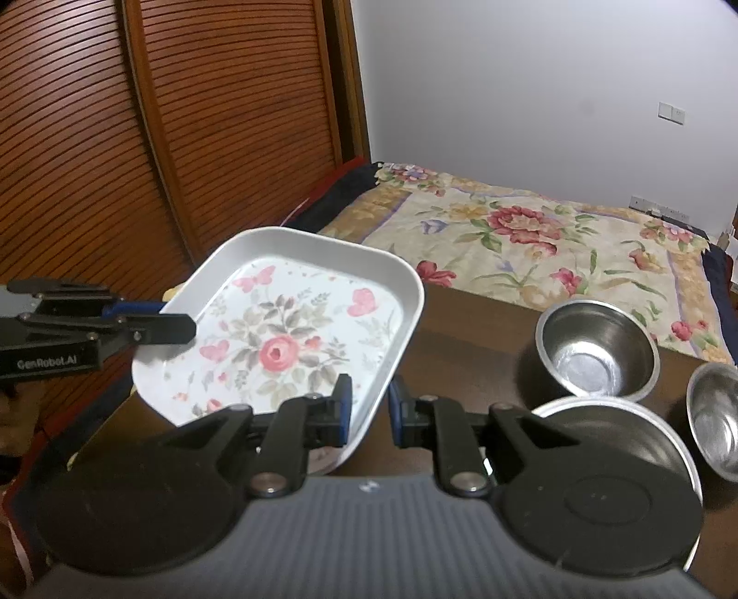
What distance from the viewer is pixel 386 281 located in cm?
19.9

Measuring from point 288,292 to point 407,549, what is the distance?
176 millimetres

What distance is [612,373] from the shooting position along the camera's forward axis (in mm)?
277

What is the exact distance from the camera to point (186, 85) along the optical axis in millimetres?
650

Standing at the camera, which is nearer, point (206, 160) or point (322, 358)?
point (322, 358)

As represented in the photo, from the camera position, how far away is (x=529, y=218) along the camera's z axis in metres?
1.087

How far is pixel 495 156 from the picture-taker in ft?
6.204

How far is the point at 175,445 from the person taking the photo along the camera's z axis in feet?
0.228

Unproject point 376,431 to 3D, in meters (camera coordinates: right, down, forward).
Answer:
(0.004, 0.110, 0.278)

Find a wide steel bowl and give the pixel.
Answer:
(600, 415)

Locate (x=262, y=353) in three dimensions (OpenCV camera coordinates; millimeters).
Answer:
(-60, 27, 177)

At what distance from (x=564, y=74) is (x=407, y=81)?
0.992 m

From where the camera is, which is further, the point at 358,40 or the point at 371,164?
the point at 358,40

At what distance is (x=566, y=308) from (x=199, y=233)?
0.899 meters

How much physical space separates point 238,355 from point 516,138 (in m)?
2.093

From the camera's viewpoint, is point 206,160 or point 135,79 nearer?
point 135,79

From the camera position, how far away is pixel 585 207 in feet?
3.712

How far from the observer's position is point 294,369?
0.170 m

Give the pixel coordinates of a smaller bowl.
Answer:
[715, 415]
